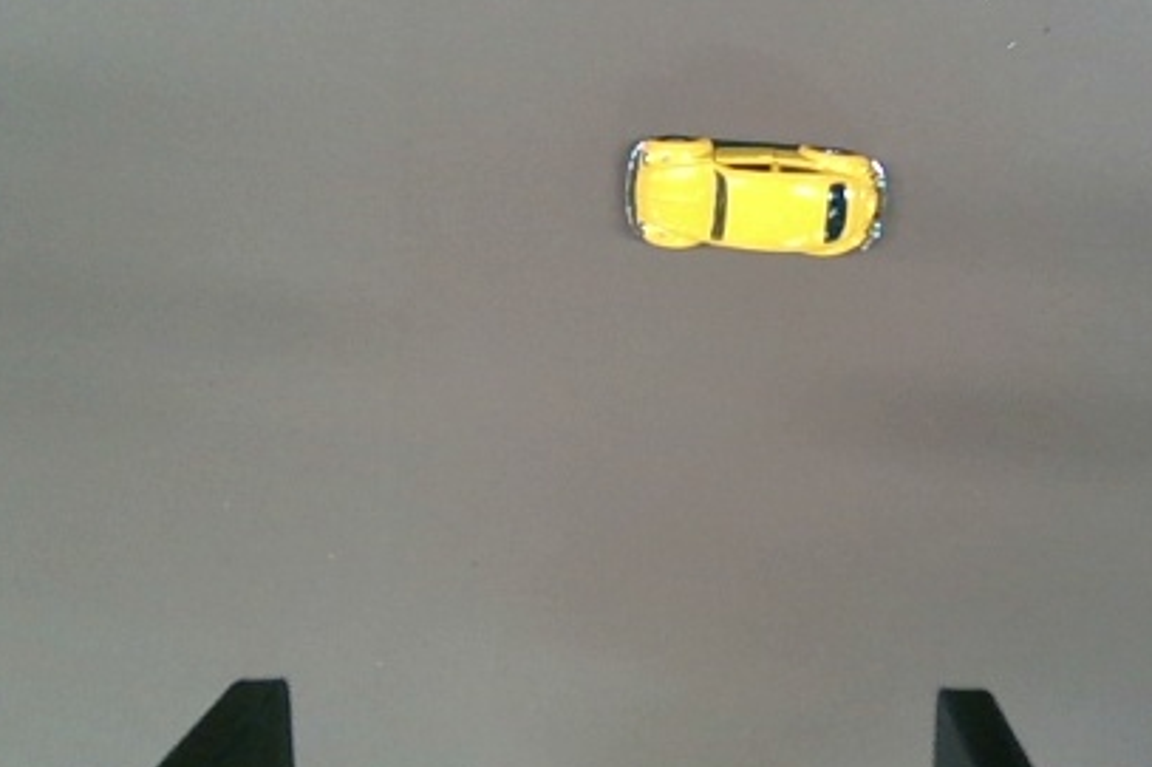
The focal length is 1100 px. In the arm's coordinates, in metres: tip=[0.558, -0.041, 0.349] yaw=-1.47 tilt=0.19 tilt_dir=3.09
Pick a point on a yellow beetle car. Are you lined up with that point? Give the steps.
Yellow beetle car: at (697, 193)
Where the gripper would land: (683, 227)
Error right in the image ≈ 0.007 m
Error up in the image ≈ 0.015 m
Image right, in the arm's axes = (cos(yaw), sin(yaw)) = (cos(-1.47), sin(-1.47)) = (0.101, -0.995)
Image up, in the arm's axes = (-sin(yaw), cos(yaw)) = (0.995, 0.101)
Move = error right × image right + error up × image up = 0.007 × (0.101, -0.995) + 0.015 × (0.995, 0.101) = (0.016, -0.005) m
New position = tip + move = (0.558, -0.041) + (0.016, -0.005) = (0.574, -0.046) m
Distance to move = √(0.016² + (-0.005)²) = 0.017 m
Lined up (within 0.02 m)? 0.017 < 0.02, so yes
